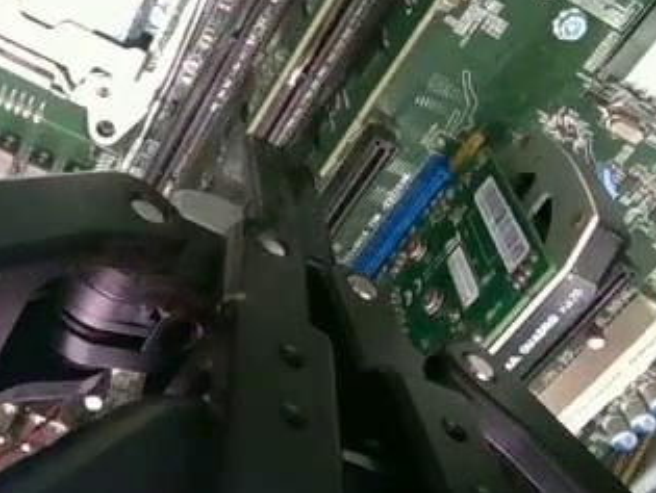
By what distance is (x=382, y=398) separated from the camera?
104mm

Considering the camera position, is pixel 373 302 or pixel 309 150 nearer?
pixel 373 302

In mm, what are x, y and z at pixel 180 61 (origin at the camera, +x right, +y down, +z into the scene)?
(-39, -48, 212)

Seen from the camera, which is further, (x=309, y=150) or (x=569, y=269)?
(x=309, y=150)

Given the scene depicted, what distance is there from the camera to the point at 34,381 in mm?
98

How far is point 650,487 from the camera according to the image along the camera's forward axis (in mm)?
290

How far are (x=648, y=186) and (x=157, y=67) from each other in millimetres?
141

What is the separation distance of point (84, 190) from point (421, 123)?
0.14 meters

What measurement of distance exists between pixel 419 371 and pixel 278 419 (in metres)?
0.04

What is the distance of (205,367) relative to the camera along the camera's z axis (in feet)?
0.31

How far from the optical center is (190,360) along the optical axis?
0.10m

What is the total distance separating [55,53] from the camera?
0.673 ft

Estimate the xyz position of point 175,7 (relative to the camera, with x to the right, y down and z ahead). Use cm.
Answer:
(-3.8, -6.0, 20.3)

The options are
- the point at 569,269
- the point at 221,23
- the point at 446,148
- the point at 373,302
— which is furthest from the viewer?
the point at 446,148

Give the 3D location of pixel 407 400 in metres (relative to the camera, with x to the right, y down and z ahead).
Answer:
(0.009, 0.018, 0.100)

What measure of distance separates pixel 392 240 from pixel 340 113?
4.7 cm

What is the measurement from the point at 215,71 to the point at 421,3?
0.06m

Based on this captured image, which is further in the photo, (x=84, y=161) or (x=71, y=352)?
(x=84, y=161)

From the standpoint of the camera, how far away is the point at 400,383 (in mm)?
103

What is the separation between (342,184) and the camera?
231mm

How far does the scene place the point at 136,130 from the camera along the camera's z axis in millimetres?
224

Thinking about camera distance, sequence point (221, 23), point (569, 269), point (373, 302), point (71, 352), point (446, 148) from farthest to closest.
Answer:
point (446, 148)
point (221, 23)
point (569, 269)
point (373, 302)
point (71, 352)

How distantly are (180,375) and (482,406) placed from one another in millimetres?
43
